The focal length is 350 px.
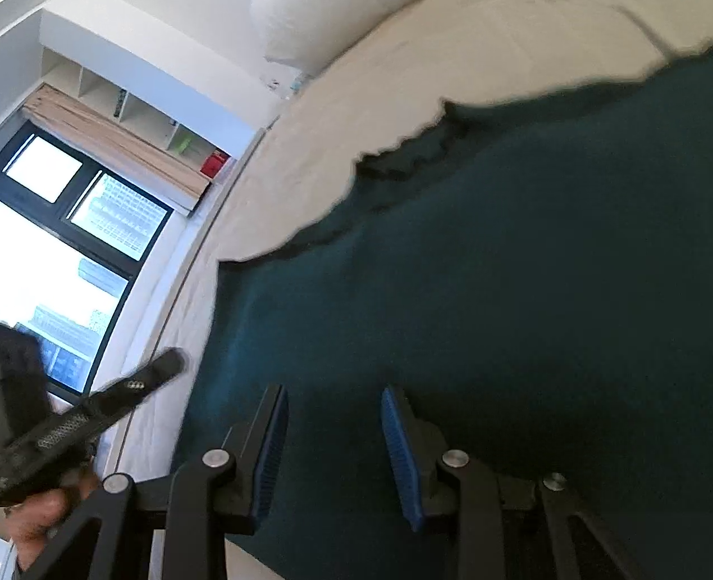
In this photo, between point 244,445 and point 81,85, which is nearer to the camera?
point 244,445

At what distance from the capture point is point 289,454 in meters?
0.163

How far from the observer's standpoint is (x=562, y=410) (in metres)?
0.091

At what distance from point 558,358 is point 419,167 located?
0.559 ft

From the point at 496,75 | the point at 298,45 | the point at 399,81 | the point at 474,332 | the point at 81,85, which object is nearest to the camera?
the point at 474,332

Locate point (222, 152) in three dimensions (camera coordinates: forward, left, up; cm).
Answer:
(202.3, 86.4, 91.0)

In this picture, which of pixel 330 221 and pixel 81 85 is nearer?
pixel 330 221

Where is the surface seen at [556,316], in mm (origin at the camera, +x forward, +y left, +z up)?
(106, -70, -9)

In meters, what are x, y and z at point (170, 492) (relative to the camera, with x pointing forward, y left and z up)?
(0.061, 0.042, -0.047)

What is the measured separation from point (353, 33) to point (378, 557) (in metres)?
1.098

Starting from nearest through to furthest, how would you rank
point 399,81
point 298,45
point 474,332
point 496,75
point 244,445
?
point 244,445, point 474,332, point 496,75, point 399,81, point 298,45

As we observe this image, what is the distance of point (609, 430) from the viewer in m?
0.077

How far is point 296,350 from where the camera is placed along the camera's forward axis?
0.208 metres

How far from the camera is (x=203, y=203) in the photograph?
1983 mm

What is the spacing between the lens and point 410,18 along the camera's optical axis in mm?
568

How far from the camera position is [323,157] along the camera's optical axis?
43.3cm

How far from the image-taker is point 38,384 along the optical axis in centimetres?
16.8

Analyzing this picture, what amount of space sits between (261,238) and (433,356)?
14.13 inches

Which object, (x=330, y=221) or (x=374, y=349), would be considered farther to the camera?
(x=330, y=221)

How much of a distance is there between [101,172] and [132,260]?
69.3cm

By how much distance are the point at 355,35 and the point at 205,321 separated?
887 millimetres

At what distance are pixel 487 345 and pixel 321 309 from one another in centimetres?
11.4

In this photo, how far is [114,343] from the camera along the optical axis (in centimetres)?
175.5
